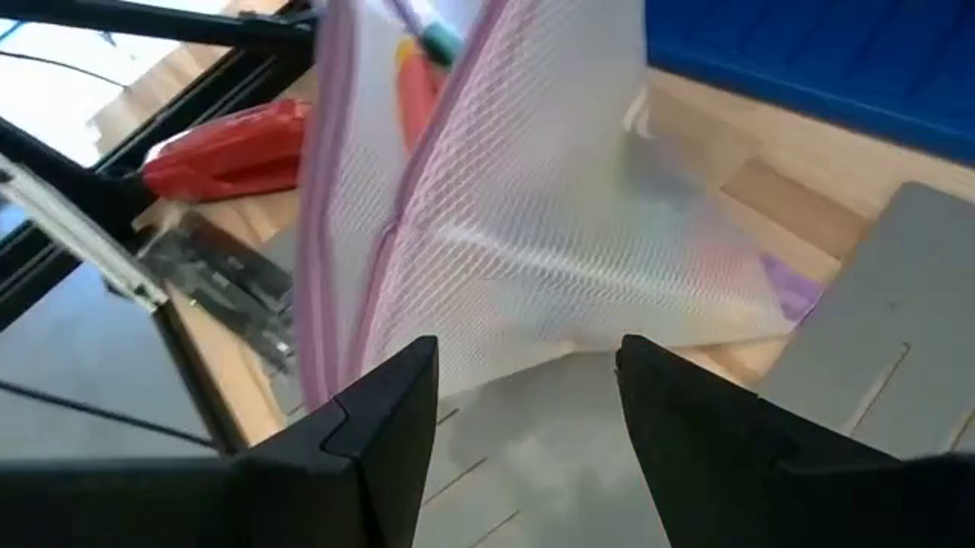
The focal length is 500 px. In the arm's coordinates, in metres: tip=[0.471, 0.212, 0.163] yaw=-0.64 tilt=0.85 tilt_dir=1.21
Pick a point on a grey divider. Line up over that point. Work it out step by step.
Grey divider: at (872, 373)
Going straight down, the gripper lands at: (606, 446)
Gap right in the picture ≈ 0.129 m
Gap up in the picture ≈ 0.028 m
Picture right, in the arm's axes = (cos(yaw), sin(yaw)) = (cos(-0.64), sin(-0.64)) = (0.802, -0.597)
Picture up, in the arm's axes = (-sin(yaw), cos(yaw)) = (0.597, 0.802)
Move = gap right * picture right + gap up * picture up = 0.129 * (0.802, -0.597) + 0.028 * (0.597, 0.802) = (0.120, -0.055) m
Target = tip + move = (0.471, 0.212) + (0.120, -0.055) = (0.591, 0.157) m
Length of the move = sqrt(0.120^2 + (-0.055)^2) = 0.132 m
Lined up to begin with (within 0.02 m)? 0.132 >= 0.02, so no
